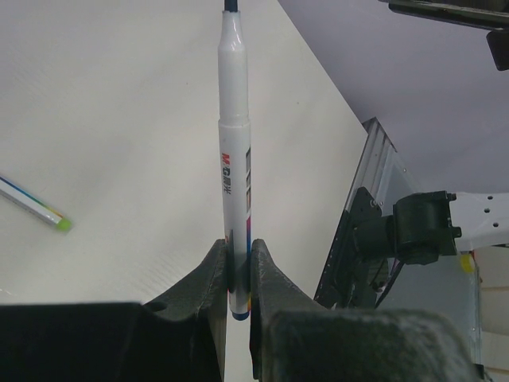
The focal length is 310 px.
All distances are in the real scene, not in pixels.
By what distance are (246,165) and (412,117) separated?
2.033 ft

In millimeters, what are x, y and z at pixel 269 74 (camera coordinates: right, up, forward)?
(16, 177, 460)

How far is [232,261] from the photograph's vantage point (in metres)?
0.123

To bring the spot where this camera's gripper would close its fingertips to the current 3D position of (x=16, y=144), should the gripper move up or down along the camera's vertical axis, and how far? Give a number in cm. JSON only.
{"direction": "up", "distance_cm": 6.2}

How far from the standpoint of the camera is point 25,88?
242 mm

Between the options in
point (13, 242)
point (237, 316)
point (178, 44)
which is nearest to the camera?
point (237, 316)

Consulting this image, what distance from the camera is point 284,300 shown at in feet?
0.260

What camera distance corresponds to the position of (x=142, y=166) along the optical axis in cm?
29.2

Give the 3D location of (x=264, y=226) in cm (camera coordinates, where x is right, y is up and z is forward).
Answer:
(0.7, -4.0, 38.0)

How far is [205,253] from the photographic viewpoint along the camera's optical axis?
0.316 metres

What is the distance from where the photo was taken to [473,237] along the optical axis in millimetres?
363

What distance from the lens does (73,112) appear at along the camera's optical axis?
261 millimetres

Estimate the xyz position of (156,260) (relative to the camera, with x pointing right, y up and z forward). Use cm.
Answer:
(-9.3, -6.1, 28.0)

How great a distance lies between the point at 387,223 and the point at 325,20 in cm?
37.5

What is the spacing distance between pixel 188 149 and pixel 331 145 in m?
0.283

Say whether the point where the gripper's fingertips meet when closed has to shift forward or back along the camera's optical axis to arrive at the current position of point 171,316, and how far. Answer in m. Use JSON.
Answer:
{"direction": "back", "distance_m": 0.082}

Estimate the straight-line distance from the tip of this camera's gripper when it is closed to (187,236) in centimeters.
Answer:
17.1

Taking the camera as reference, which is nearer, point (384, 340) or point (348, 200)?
point (384, 340)

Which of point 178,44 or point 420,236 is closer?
point 178,44

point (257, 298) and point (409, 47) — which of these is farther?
point (409, 47)

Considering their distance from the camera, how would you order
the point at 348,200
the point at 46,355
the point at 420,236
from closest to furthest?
the point at 46,355 → the point at 420,236 → the point at 348,200

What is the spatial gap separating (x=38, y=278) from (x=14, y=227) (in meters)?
0.040

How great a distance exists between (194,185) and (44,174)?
13.4 centimetres

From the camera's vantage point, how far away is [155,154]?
0.304m

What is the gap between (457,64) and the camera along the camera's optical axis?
1.703ft

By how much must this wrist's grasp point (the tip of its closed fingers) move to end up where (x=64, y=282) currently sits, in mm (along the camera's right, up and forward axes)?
(-137, -41, 80)

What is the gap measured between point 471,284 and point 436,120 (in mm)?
535
